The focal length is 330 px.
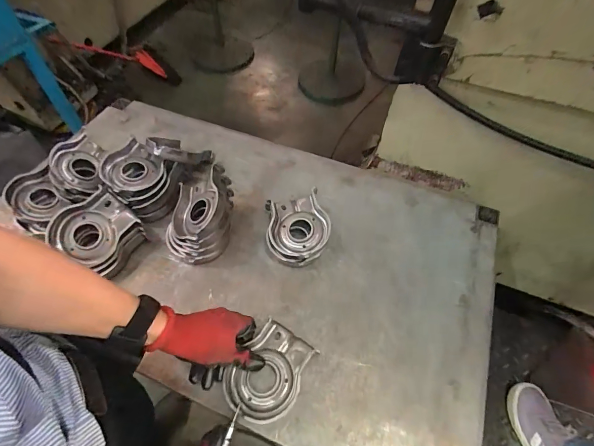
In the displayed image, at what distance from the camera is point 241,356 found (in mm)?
431

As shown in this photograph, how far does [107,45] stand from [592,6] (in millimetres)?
2722

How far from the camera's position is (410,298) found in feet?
1.774

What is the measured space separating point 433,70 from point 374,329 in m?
0.414

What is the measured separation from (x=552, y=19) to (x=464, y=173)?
316 mm

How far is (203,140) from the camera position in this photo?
29.46 inches

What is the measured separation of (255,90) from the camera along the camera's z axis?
7.655ft

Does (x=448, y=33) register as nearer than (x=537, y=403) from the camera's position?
Yes

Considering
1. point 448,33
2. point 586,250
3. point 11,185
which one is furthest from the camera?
point 586,250

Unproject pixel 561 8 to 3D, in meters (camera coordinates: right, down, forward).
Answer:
(0.317, -0.256, 0.394)

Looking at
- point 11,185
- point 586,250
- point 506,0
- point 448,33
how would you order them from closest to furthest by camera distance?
point 506,0
point 448,33
point 11,185
point 586,250

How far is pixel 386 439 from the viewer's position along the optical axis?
425 mm

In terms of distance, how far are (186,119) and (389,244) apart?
54.4 cm

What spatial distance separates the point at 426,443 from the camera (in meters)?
0.422

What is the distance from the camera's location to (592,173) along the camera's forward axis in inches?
22.89

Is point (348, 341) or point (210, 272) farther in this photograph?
point (210, 272)

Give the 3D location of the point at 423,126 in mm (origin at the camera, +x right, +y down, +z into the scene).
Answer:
(247, -188, 642)

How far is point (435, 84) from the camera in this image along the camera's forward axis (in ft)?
1.797

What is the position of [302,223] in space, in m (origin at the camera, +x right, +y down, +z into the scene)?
(0.010, 0.000, 0.578)

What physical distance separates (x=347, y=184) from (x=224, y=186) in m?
0.251

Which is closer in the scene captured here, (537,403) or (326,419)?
(326,419)

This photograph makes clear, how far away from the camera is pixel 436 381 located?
1.519 feet

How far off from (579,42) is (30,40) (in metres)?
1.447
